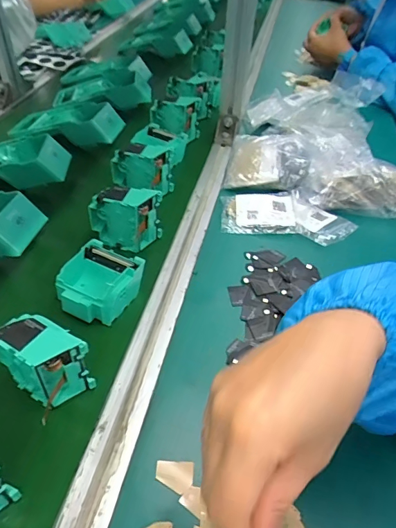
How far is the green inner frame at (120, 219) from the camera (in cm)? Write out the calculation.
Edge pixels: (89, 219), (158, 219)
Actual span: about 8.6 cm
Span in the image = 158 - 89 = 69 px
Focal length: about 400 px
Distance from the camera = focal length * actual span / span in the image = 400 * 8.6 / 69 = 49.9 cm
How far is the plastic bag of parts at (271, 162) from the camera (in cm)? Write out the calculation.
Edge pixels: (227, 161), (309, 163)
Actual span: about 13.0 cm
Span in the image = sqrt((309 - 227)^2 + (163 - 161)^2) = 82 px
Distance from the camera = focal length * actual span / span in the image = 400 * 13.0 / 82 = 63.4 cm
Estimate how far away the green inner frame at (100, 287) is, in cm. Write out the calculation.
Edge pixels: (61, 267), (135, 298)
Actual span: about 8.8 cm
Span in the image = sqrt((135 - 61)^2 + (298 - 267)^2) = 80 px
Distance from the camera = focal length * actual span / span in the image = 400 * 8.8 / 80 = 44.0 cm
